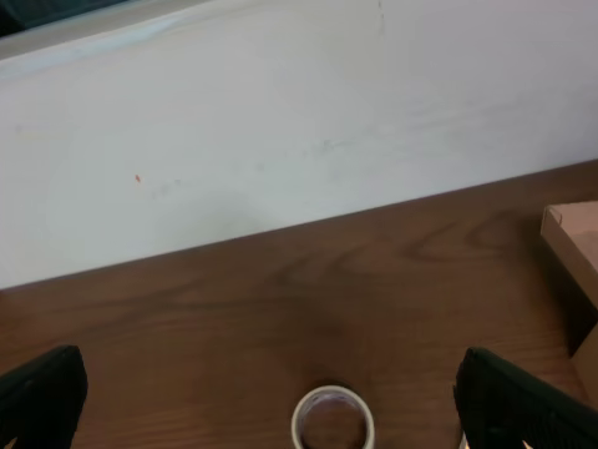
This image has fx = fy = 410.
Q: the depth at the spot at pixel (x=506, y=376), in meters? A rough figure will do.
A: roughly 0.08 m
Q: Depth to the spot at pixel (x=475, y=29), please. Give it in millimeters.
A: roughly 500 mm
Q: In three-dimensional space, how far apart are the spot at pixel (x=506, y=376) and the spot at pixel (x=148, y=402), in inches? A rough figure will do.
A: roughly 21 in
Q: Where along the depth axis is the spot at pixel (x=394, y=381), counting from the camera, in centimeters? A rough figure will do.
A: roughly 50 cm
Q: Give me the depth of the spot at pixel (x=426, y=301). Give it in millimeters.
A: roughly 564 mm
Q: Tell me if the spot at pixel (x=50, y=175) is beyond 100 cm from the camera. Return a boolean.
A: false
